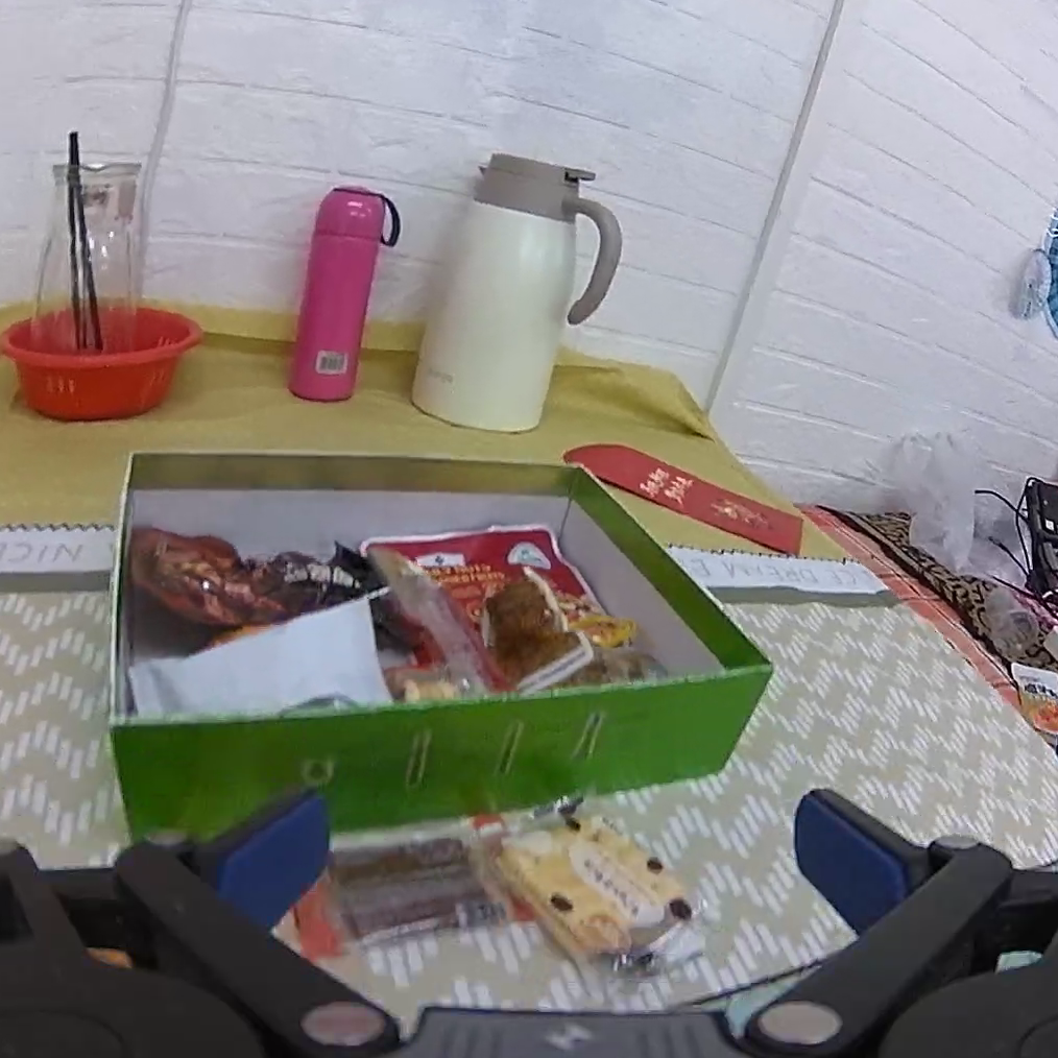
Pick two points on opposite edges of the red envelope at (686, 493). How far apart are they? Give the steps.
True size ≈ 22.6 cm
Opposite edges: (575, 448), (802, 541)
Size in the image = sqrt((802 - 575)^2 + (541 - 448)^2) = 245 px
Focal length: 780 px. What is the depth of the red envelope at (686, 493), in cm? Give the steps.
Distance from the camera = focal length * true size / size in the image = 780 * 22.6 / 245 = 72.0 cm
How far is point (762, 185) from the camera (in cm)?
78.3
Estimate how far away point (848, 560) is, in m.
0.671
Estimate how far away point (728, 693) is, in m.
0.339
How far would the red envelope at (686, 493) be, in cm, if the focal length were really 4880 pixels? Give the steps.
Distance from the camera = focal length * true size / size in the image = 4880 * 22.6 / 245 = 450.2 cm
